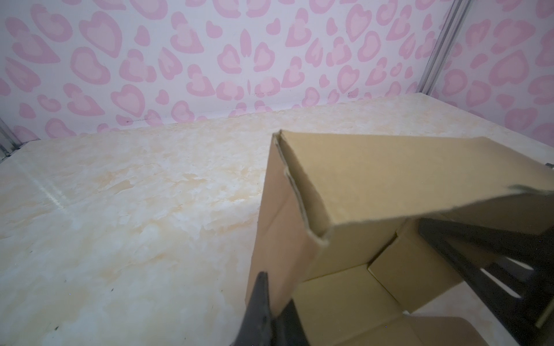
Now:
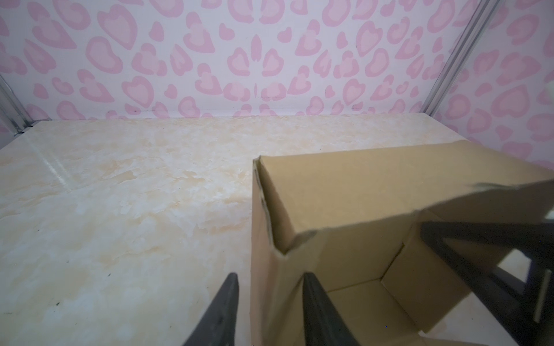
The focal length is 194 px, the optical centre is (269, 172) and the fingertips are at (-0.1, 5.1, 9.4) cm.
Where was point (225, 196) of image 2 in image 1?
[229, 194]
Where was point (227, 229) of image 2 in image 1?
[236, 227]
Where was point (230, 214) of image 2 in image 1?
[236, 212]
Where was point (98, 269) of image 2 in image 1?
[99, 285]
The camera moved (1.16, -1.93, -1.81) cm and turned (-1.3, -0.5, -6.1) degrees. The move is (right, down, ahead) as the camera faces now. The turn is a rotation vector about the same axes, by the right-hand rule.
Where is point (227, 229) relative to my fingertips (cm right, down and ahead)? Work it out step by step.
Match in image 1: (236, 227)
Lens distortion: small
With the camera's turn undone = (236, 227) rotated by (1.3, 0.5, 6.1) degrees = (233, 219)
Disparity in y = 219 - 229 = -10 px
Pixels from centre = 219 - 172 = 47 px
Depth = (focal length * move down - pixels from centre * move ahead) / disparity = (194 * (-1.93) - 47 * (-1.81)) / (-10) = (-374.42 - (-85.07)) / (-10) = -289.35 / (-10) = 28.9 cm
Right of the camera: about -6.3 cm
Down from the camera: about 7.9 cm
Offset = (right, down, depth) - fingertips = (-6.3, 7.9, 28.9) - (-0.1, 5.1, 9.4) = (-6.2, 2.8, 19.5) cm
If I closed now, would that point be between the fingertips? no
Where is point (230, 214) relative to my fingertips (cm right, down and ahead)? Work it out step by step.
Match in image 1: (236, 212)
Lens distortion: small
With the camera's turn undone = (236, 212) rotated by (1.3, 0.5, 6.1) degrees = (234, 204)
Disparity in y = 204 - 214 = -10 px
Pixels from centre = 204 - 172 = 32 px
Depth = (focal length * move down - pixels from centre * move ahead) / disparity = (194 * (-1.93) - 32 * (-1.81)) / (-10) = (-374.42 - (-57.92)) / (-10) = -316.5 / (-10) = 31.6 cm
Right of the camera: about -6.5 cm
Down from the camera: about 6.4 cm
Offset = (right, down, depth) - fingertips = (-6.5, 6.4, 31.6) - (-0.1, 5.1, 9.4) = (-6.4, 1.3, 22.2) cm
If I closed now, would that point be between the fingertips? no
